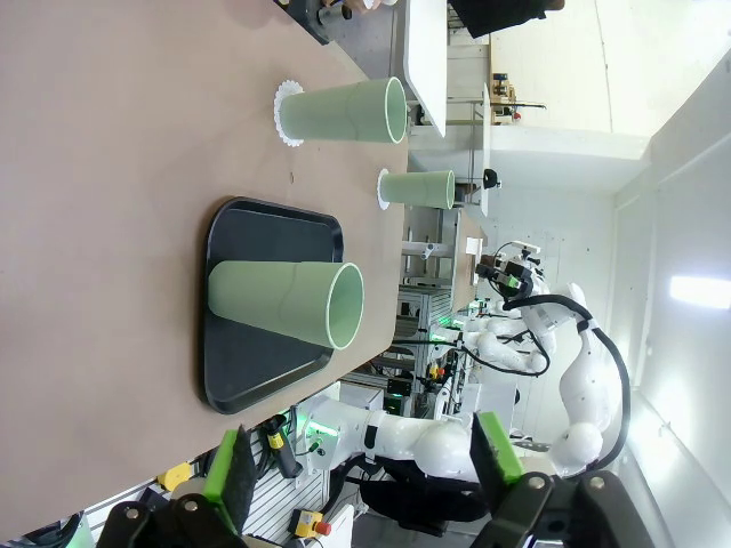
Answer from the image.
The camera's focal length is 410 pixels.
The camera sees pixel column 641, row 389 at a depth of three hundred twenty-five centimetres.
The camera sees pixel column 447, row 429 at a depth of eighty-nine centimetres.
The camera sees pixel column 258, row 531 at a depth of eighty-one centimetres.
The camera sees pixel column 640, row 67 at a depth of three hundred twenty-five centimetres.
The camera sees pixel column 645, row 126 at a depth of three hundred thirty-one centimetres.
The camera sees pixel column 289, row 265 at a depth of forty-one centimetres.
